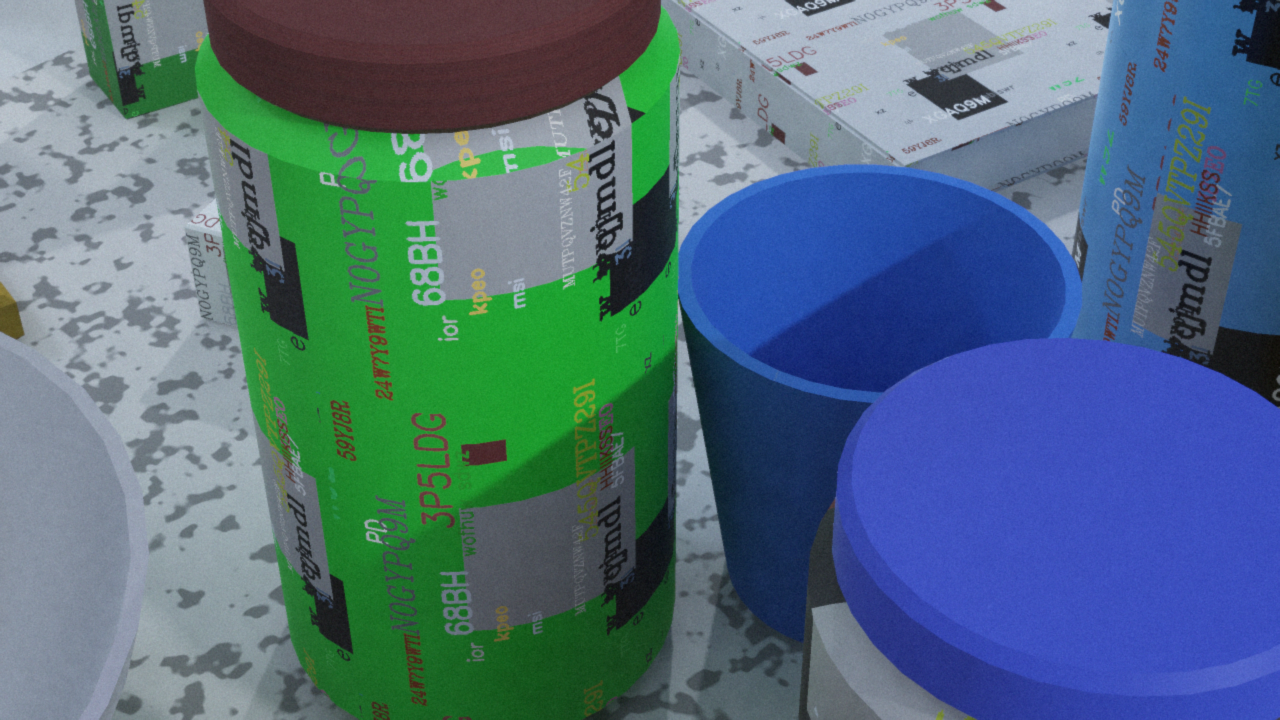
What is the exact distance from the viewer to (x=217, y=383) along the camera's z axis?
0.458 meters

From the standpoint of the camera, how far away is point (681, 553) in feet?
1.353

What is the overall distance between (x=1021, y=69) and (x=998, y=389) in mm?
264

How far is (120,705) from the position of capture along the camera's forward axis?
38.0 cm

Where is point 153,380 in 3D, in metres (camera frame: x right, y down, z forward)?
(-0.116, 0.005, 0.459)

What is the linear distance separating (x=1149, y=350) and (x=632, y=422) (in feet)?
0.293

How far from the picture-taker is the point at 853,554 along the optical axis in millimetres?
264

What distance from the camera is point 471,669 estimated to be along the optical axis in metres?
0.351

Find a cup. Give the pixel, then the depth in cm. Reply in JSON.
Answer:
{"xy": [843, 320], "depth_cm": 40.8}

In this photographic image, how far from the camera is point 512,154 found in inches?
11.31

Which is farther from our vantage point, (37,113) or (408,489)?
(37,113)

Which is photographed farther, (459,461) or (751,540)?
(751,540)

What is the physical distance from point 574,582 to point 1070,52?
26.5 cm

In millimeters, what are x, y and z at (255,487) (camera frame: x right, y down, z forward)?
(-85, 28, 429)

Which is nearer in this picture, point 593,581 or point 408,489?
point 408,489

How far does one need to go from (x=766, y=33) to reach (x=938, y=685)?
1.058ft

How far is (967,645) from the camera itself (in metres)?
0.249

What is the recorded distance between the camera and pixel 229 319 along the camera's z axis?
473 mm
